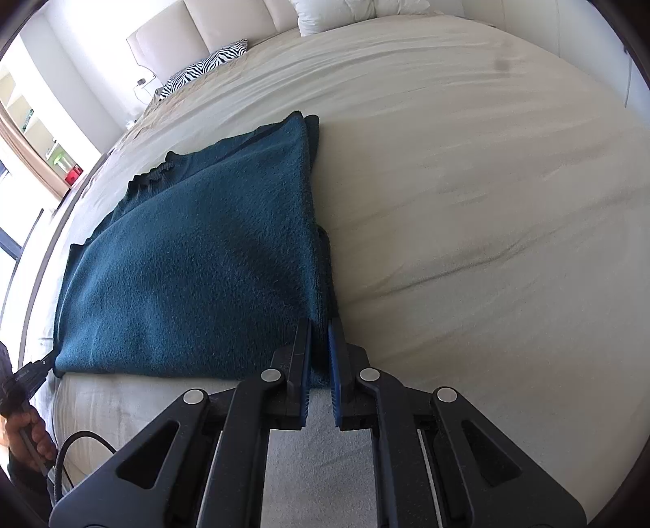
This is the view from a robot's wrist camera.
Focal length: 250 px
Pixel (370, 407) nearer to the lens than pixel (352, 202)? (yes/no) yes
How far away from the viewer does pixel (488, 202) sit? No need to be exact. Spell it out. fourteen centimetres
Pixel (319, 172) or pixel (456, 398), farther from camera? pixel (319, 172)
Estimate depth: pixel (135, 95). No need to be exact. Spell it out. one hundred twenty-seven centimetres
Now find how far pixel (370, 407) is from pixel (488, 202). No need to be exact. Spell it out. fifteen centimetres
